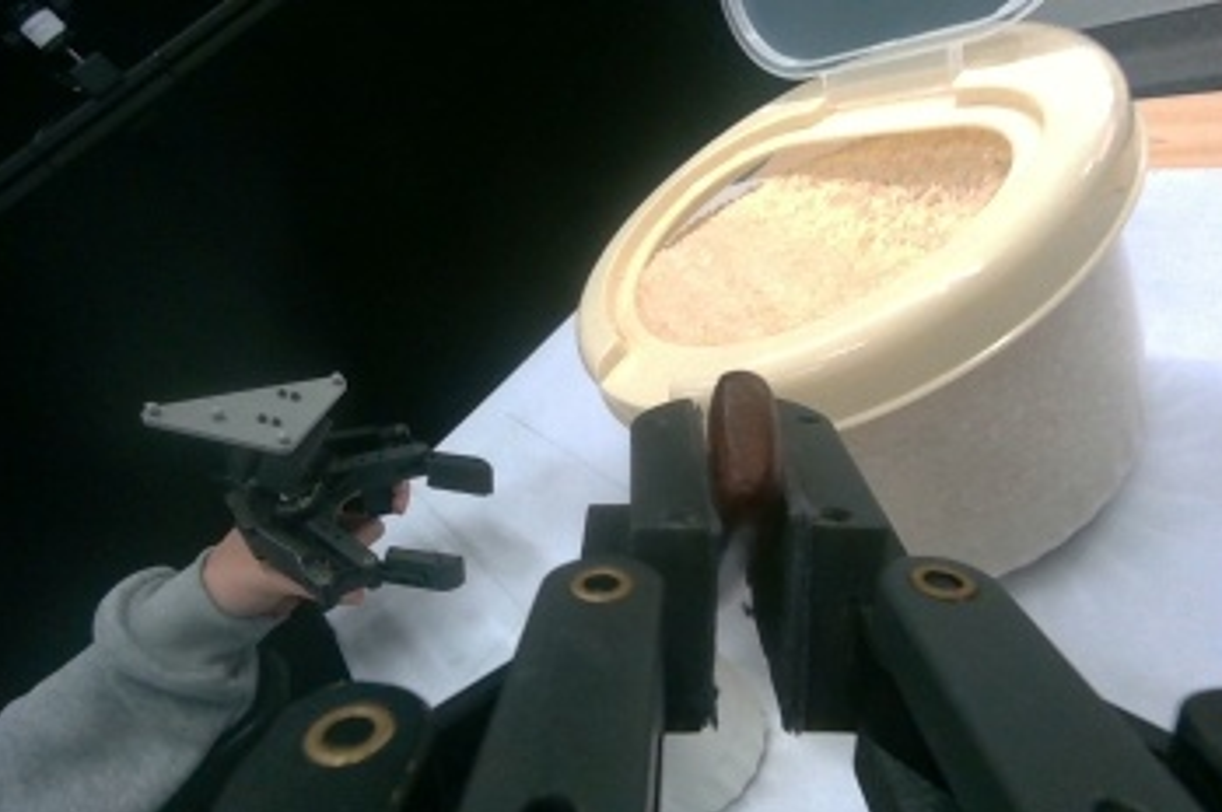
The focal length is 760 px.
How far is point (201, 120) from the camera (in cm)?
101.0
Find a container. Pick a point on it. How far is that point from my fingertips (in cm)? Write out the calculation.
Where the fingertips would meet: at (717, 463), depth ≈ 11.2 cm
Container: at (873, 253), depth ≈ 27.1 cm
Ahead = object depth - fingertip depth = 27.1 - 11.2 = 15.9 cm
Right of the fingertips ≈ 6.8 cm
Down from the fingertips ≈ -6.5 cm
Total distance = sqrt(ahead^2 + right^2 + down^2) = sqrt(15.9^2 + 6.8^2 + (-6.5)^2) = 18.5 cm
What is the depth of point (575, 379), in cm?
59.7
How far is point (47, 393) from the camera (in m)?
0.985
